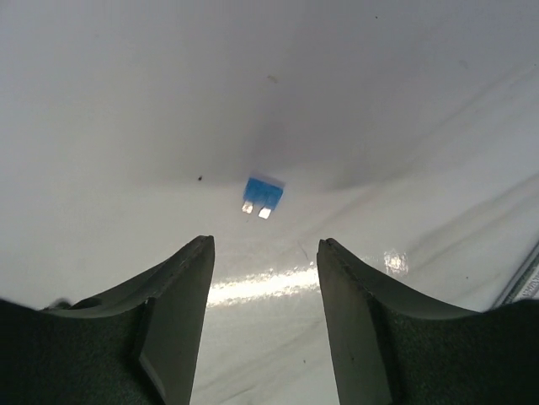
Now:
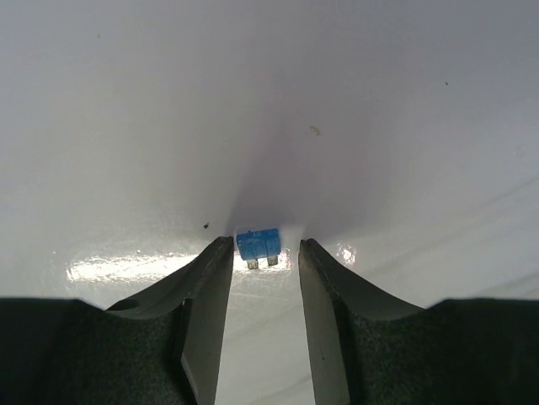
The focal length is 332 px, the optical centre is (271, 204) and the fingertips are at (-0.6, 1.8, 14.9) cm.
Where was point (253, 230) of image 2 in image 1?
[256, 180]
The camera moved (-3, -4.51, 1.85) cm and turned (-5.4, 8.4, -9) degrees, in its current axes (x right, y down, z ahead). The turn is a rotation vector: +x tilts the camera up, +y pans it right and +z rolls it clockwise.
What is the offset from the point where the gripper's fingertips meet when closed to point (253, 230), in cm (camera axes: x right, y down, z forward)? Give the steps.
In image 1: (256, 180)
Lens distortion: small
Corrected for the turn = (256, 180) rotated by (5.4, -8.4, 9) degrees = (213, 142)
Shift in y = 142 - 230 = -88 px
Pixels from centre = 142 - 204 = -62 px
Depth = (focal length · move down - pixels from centre · move ahead) / shift = (332 · (-4.51) - (-62) · 1.85) / (-88) = (-1497.32 - (-114.7)) / (-88) = -1382.62 / (-88) = 15.7 cm
Right of the camera = (x - centre x) · depth / focal length = (253 - 271) · 15.7 / 332 = -0.9 cm
Down from the camera = (y - centre y) · depth / focal length = (230 - 204) · 15.7 / 332 = 1.2 cm
Offset = (right, down, depth) - fingertips = (-0.9, 1.2, 15.7) - (-0.6, 1.8, 14.9) = (-0.3, -0.6, 0.8) cm
Would closing now pinch that exact spot? maybe
